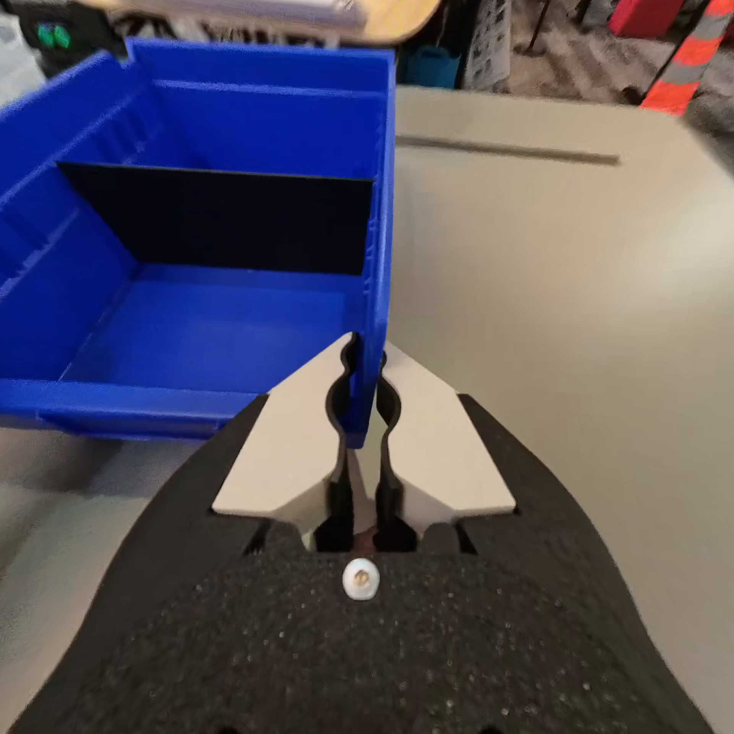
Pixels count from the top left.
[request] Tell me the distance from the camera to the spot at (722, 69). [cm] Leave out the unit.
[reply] 247.0
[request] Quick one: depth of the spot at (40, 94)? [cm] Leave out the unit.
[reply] 17.6
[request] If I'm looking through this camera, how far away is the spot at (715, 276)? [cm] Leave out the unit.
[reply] 29.0
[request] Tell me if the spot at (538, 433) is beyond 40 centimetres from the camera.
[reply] Nope.
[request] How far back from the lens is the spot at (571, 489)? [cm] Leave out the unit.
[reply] 18.9
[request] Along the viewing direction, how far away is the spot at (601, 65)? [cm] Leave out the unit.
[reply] 240.8
